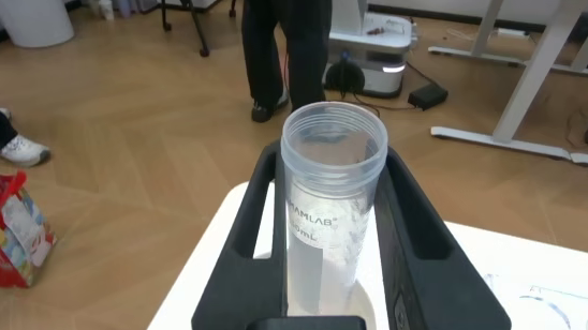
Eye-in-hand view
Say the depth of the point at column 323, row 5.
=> 1.173 m
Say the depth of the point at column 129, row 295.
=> 0.997 m
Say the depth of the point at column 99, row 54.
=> 2.133 m
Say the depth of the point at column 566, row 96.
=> 1.903 m
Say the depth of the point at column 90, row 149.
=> 1.476 m
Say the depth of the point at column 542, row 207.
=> 1.279 m
